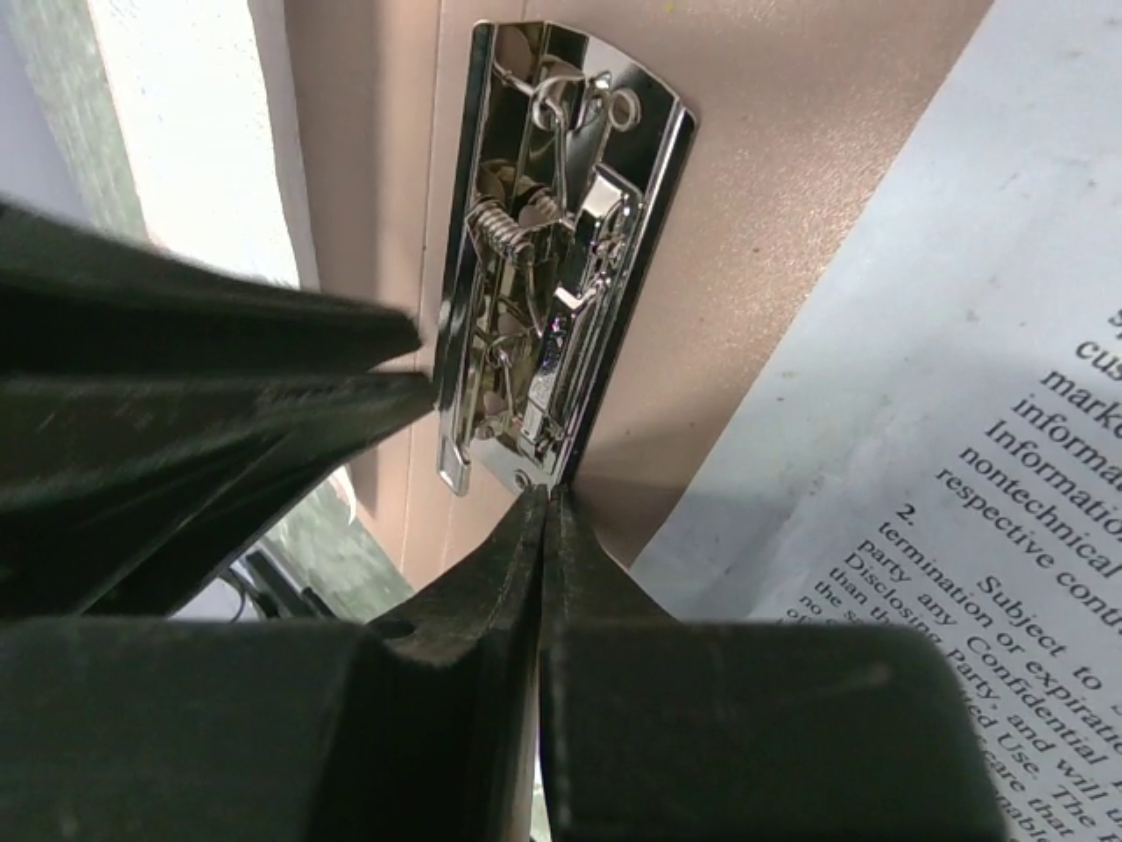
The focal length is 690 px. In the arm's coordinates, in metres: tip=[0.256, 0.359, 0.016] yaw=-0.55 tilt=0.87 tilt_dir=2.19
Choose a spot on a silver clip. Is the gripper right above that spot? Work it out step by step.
Silver clip: at (574, 141)
Where the gripper would land: (555, 500)
Error right in the image: about 0.008 m
Error up in the image: about 0.075 m
Image right, in the arm's axes = (cos(yaw), sin(yaw)) = (cos(-0.55), sin(-0.55)) = (0.853, -0.523)
Image up, in the arm's axes = (-sin(yaw), cos(yaw)) = (0.523, 0.853)
Move = error right * image right + error up * image up = 0.008 * (0.853, -0.523) + 0.075 * (0.523, 0.853) = (0.046, 0.060) m
Goal = tip + move = (0.256, 0.359) + (0.046, 0.060) = (0.302, 0.419) m
Distance to move = sqrt(0.046^2 + 0.060^2) = 0.076 m
Lined up (within 0.02 m)? 0.076 >= 0.02, so no
